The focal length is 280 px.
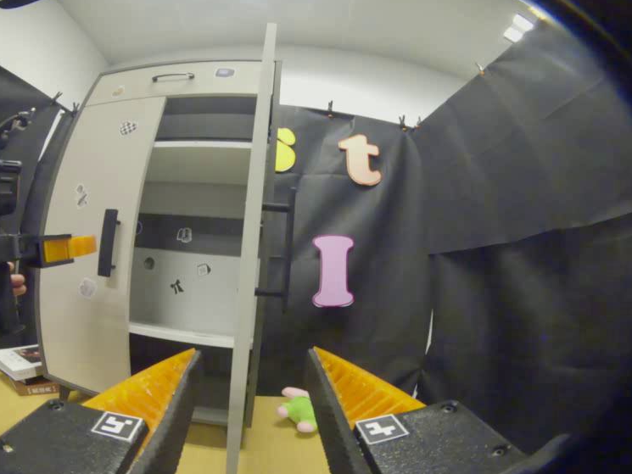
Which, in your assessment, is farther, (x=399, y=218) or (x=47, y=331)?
(x=399, y=218)

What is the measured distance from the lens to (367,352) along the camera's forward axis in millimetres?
1043

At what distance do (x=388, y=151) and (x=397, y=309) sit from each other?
79.0 centimetres

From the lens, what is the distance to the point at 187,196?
29.62 inches

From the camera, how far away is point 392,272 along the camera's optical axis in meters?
1.102

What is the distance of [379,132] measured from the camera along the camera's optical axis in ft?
3.958

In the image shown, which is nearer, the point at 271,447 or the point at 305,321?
the point at 271,447

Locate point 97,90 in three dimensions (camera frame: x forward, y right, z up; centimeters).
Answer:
(45.5, -55.8, 48.0)

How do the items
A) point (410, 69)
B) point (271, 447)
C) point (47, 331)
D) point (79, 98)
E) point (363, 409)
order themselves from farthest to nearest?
point (410, 69)
point (79, 98)
point (271, 447)
point (47, 331)
point (363, 409)

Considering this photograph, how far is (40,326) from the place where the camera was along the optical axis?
1.135ft

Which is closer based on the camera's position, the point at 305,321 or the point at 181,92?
the point at 181,92

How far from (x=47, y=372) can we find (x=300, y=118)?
1425mm

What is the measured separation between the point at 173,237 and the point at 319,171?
2.176ft

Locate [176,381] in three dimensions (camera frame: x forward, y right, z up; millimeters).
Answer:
(96, -60, -77)

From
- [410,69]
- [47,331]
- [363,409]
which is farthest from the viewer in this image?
[410,69]

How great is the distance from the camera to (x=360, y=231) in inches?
43.00

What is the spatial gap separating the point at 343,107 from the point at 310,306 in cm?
106.6

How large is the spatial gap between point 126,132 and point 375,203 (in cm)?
94.4

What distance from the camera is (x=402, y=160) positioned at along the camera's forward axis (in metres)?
1.203

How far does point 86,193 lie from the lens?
0.421 meters

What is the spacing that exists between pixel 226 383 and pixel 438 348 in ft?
2.797

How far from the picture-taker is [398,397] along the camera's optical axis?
9.1 cm

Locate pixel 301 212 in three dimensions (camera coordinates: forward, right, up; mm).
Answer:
(1078, -55, 111)
